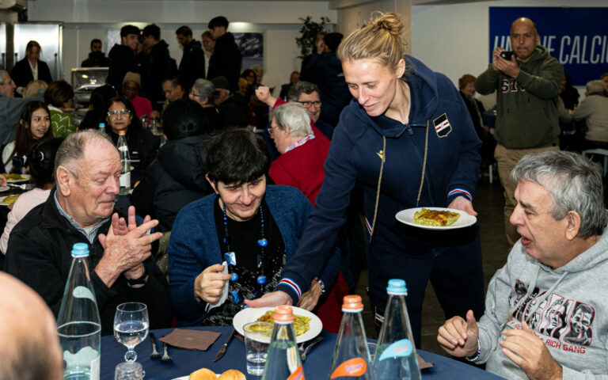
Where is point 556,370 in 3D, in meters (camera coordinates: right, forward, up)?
(0.68, 1.69, -0.49)

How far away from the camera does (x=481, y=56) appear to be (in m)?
11.4

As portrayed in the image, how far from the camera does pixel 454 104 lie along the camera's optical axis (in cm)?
256

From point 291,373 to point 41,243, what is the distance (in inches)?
48.4

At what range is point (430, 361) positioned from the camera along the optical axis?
5.49 ft

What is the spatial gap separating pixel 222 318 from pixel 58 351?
1.78 metres

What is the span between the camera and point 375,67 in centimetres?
225

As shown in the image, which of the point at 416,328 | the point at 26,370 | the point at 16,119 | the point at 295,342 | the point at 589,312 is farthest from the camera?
the point at 16,119

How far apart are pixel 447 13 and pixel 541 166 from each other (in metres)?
9.86

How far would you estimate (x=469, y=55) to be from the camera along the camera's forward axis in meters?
11.4

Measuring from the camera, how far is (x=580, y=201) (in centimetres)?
185

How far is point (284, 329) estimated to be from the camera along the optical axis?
122 centimetres

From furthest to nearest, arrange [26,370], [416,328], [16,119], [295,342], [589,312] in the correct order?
[16,119]
[416,328]
[589,312]
[295,342]
[26,370]

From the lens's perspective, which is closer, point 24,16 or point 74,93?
point 74,93

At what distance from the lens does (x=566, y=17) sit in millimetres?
11508

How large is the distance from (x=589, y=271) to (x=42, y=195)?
2.62 m

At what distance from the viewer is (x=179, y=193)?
3568 millimetres

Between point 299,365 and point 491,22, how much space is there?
439 inches

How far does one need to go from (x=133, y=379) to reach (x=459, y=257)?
1.58 metres

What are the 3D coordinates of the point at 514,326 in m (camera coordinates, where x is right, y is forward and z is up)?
(0.67, 1.98, -0.43)

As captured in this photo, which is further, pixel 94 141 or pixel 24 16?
pixel 24 16

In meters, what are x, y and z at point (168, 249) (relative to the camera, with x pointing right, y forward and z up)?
(-0.52, 2.38, -0.23)
